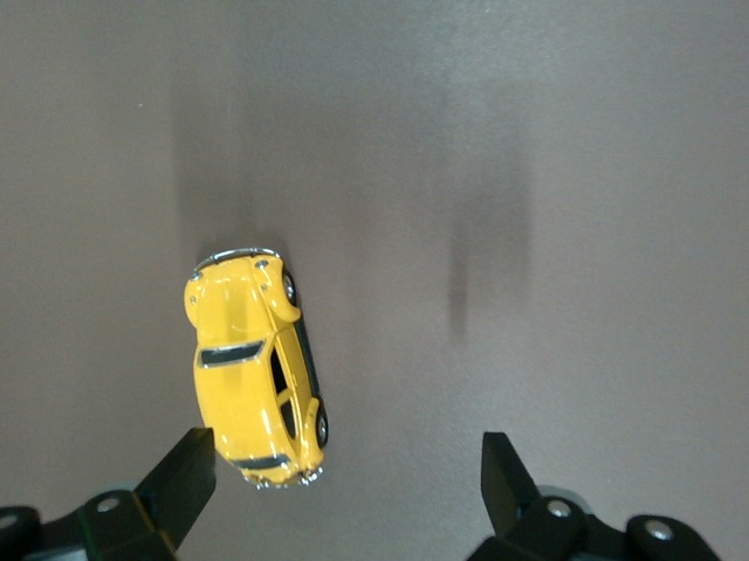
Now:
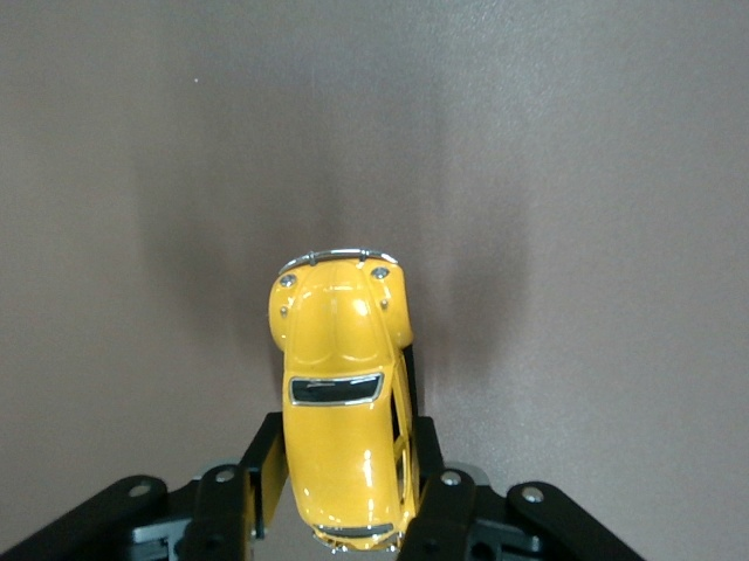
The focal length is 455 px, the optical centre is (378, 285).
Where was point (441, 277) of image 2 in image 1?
[328, 262]
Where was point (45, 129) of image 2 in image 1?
[24, 134]
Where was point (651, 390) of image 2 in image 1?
[489, 357]
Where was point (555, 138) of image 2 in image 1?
[413, 156]
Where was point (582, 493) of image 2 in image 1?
[437, 438]
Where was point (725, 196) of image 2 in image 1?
[541, 206]
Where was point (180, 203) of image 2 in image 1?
[130, 197]
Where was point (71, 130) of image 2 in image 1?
[45, 136]
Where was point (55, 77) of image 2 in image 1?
[33, 94]
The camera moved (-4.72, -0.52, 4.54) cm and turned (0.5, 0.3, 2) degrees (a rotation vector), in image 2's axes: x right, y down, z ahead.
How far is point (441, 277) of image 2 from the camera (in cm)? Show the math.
Match in image 1: (328, 262)
Lens distortion: small
Without the rotation = (328, 262) rotated by (-0.5, -0.3, -2) degrees = (325, 268)
Shift in x = 325 − 441 = -116 px
Pixels from centre = 325 − 378 = -53 px
Depth = (focal length × move right − pixels from centre × move ahead) ÷ shift = (455 × (-4.72) − (-53) × 4.54) ÷ (-116) = (-2147.6 − (-240.62)) ÷ (-116) = -1906.98 ÷ (-116) = 16.4 cm
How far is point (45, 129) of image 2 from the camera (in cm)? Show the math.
Match in image 1: (24, 134)
Lens distortion: small
Without the rotation = (24, 134) rotated by (-0.5, -0.3, -2) degrees = (16, 150)
Shift in x = 16 − 45 = -29 px
Pixels from centre = 16 − 378 = -362 px
Depth = (focal length × move right − pixels from centre × move ahead) ÷ shift = (455 × (-4.72) − (-362) × 4.54) ÷ (-29) = (-2147.6 − (-1643.48)) ÷ (-29) = -504.12 ÷ (-29) = 17.4 cm
